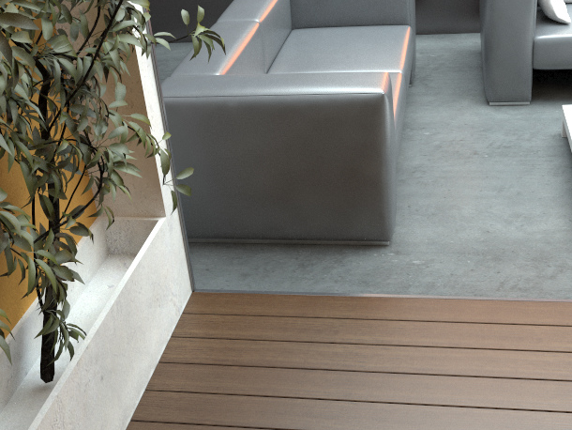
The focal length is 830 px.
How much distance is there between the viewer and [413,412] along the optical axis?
2.48m

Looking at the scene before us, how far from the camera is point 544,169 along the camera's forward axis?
376 cm

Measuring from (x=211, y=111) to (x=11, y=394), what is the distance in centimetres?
129

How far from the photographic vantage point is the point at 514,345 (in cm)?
270

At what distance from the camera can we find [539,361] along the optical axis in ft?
8.59

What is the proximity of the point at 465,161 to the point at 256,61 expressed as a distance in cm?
109

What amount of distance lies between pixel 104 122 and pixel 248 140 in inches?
38.7

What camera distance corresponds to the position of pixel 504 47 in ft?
13.9

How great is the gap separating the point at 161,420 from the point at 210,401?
0.52 feet

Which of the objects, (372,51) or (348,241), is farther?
(372,51)

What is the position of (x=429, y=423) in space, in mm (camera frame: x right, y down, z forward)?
(417, 603, 2435)

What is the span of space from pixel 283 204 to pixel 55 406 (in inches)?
55.1

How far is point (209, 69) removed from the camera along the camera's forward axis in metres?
3.37

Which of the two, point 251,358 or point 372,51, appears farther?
point 372,51

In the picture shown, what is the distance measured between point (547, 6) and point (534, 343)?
88.7 inches

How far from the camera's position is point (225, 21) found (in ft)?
13.1

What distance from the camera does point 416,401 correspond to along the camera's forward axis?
2520mm

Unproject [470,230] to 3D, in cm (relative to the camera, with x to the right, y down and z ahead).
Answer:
(74, 6, 336)

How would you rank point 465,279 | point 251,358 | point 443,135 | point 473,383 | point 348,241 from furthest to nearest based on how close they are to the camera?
1. point 443,135
2. point 348,241
3. point 465,279
4. point 251,358
5. point 473,383

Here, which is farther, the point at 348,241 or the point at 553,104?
the point at 553,104

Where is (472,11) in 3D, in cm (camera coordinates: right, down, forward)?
(124, -135, 548)

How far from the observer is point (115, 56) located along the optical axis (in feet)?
6.60

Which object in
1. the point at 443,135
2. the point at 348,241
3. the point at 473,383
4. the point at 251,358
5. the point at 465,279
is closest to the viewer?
the point at 473,383
